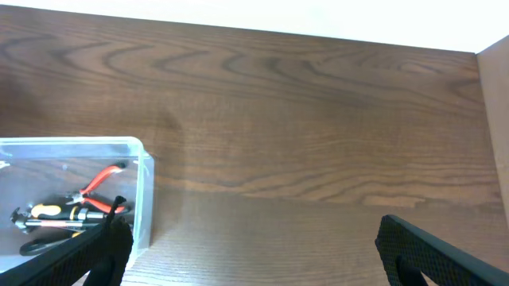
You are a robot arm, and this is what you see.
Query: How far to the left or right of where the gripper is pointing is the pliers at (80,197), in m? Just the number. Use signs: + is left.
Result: 0.292
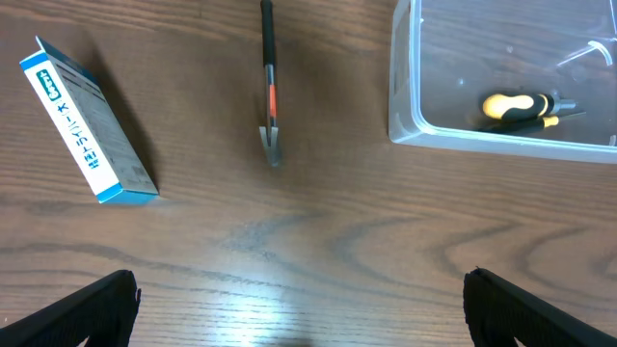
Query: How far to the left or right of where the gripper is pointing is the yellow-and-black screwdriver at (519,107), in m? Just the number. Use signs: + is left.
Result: -0.231
